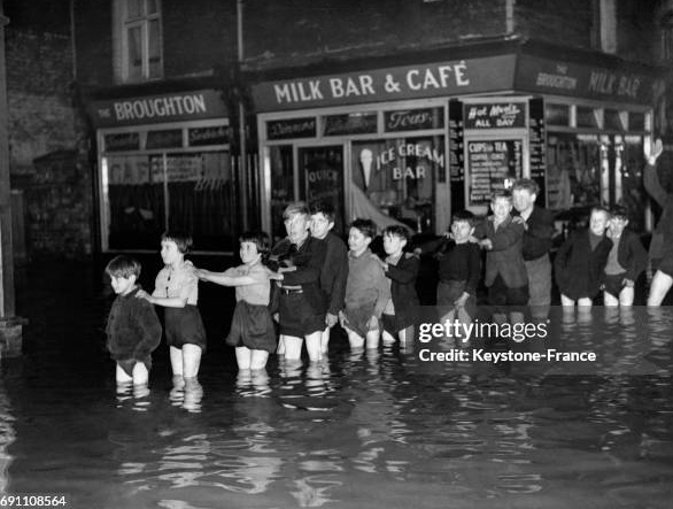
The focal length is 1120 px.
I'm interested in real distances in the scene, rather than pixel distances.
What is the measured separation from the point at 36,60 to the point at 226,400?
62.0ft

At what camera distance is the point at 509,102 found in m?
17.1

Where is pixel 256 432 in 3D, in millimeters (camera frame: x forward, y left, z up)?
(6611, 469, -1047)

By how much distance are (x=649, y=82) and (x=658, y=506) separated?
16.3 meters

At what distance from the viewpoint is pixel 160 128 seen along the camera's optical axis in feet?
71.1

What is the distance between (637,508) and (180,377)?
4.48 m

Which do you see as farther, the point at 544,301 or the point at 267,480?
the point at 544,301

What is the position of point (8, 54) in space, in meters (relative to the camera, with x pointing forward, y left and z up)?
(24.65, 7.19, 4.38)

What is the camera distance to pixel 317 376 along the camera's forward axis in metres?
8.58

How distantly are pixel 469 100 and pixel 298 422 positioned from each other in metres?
11.1

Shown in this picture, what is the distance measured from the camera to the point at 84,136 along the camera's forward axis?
22894mm

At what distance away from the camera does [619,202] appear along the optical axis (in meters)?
19.6

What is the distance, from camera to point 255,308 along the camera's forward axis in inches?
341

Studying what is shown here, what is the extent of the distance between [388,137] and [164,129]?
539 centimetres

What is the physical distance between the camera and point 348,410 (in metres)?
7.21

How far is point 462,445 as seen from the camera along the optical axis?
621 centimetres

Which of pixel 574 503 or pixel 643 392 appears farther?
pixel 643 392

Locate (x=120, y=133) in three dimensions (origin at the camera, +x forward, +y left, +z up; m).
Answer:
(22.39, 4.31, 2.40)

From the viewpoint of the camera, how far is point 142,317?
25.7 feet

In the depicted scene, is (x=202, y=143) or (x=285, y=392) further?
(x=202, y=143)

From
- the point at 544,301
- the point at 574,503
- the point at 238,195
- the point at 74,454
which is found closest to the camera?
the point at 574,503

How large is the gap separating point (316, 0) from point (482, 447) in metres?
13.8

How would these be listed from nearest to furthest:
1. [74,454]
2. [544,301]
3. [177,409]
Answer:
[74,454] < [177,409] < [544,301]
